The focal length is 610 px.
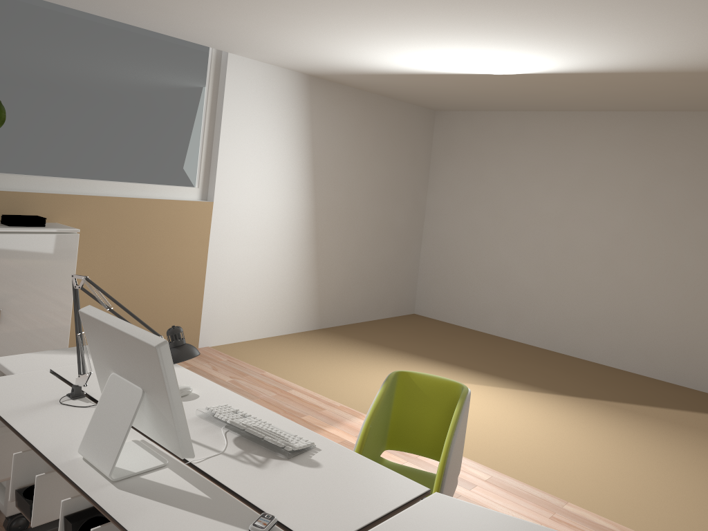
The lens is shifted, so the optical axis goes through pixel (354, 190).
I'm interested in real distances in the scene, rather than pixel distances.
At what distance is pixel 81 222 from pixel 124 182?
50 cm

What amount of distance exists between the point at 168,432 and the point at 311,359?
12.4ft

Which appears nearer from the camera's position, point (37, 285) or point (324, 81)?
point (37, 285)

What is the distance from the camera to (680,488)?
361 cm

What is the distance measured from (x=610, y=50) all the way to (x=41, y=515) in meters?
3.85

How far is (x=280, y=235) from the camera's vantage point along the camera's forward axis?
19.7 feet

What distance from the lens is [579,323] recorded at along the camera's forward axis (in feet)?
21.3

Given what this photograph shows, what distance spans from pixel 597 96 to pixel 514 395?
2.78 m

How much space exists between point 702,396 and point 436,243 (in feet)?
10.7

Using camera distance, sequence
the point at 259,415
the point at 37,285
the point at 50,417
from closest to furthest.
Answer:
1. the point at 50,417
2. the point at 259,415
3. the point at 37,285

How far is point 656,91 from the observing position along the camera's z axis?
201 inches

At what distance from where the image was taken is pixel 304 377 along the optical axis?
492 cm

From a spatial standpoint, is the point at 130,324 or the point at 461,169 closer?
the point at 130,324

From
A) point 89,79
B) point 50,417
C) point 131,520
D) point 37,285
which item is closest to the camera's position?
point 131,520

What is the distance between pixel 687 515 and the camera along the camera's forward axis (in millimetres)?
3294

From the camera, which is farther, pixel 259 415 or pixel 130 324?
pixel 259 415

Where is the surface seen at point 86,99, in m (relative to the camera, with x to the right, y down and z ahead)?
(-2.01, -0.68, 4.57)

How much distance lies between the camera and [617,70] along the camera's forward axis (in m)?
4.48

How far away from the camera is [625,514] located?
10.6ft

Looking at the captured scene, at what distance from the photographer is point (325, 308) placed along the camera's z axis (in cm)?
659

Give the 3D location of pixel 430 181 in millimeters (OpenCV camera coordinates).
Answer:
(983, -113, 7833)

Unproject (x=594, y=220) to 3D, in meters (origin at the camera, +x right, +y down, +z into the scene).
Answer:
(2.54, 0.32, 6.44)

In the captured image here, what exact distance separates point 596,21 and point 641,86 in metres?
1.92
